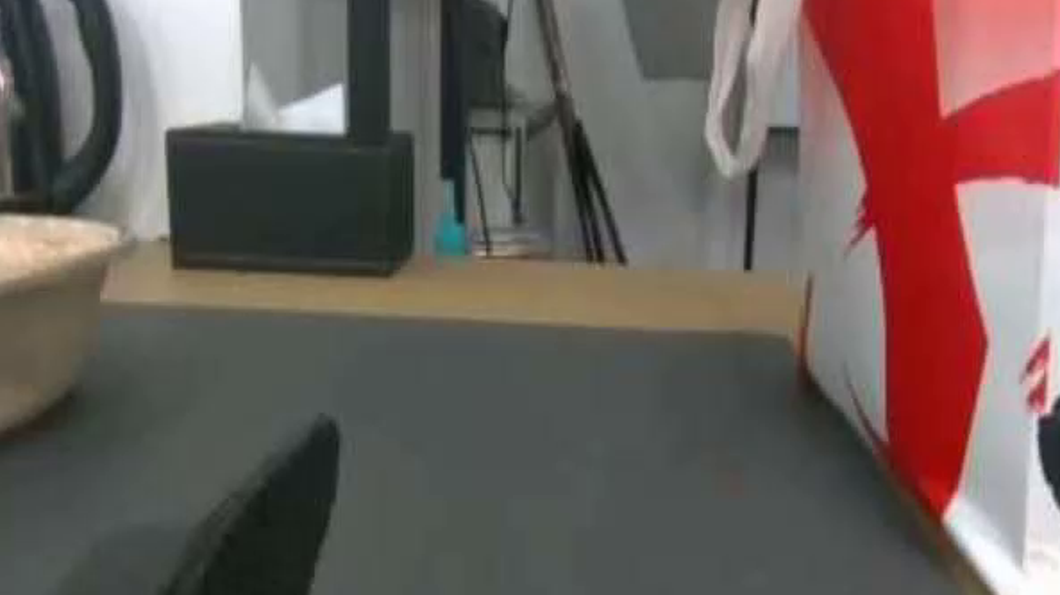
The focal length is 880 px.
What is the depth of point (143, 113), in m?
0.89
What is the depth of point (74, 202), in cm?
84.1
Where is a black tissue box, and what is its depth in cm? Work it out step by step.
Location: (260, 201)
Edges: (168, 195), (414, 205)
Apparent size = √((414 - 168)² + (205 - 195)²) = 246 px
Real size ≈ 21.8 cm
Distance = focal length · real size / apparent size = 880 · 21.8 / 246 = 78.0 cm
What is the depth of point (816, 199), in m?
0.43
